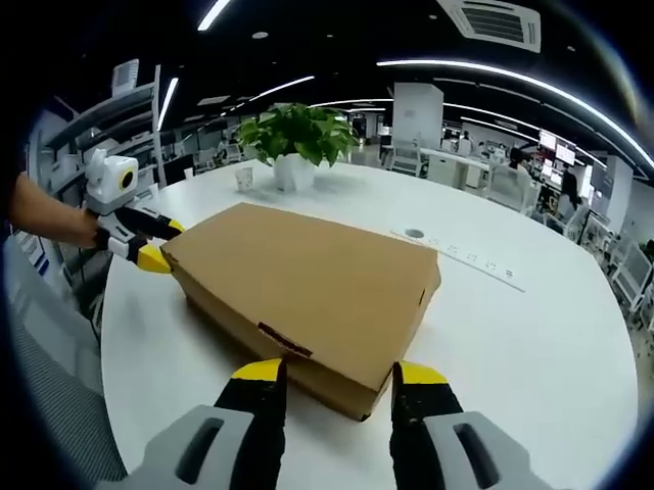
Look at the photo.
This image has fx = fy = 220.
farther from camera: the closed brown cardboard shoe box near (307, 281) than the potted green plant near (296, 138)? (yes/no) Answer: No.
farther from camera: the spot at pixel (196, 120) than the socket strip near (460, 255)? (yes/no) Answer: Yes.
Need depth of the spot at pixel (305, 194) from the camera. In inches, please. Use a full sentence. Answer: The spot at pixel (305, 194) is at a depth of 25 inches.
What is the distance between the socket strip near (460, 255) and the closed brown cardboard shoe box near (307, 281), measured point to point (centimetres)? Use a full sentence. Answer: The direct distance between the socket strip near (460, 255) and the closed brown cardboard shoe box near (307, 281) works out to 33 centimetres.
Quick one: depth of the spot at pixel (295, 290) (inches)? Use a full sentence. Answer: Looking through the camera, the spot at pixel (295, 290) is about 6 inches away.
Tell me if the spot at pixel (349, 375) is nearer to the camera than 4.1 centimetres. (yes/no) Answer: No.
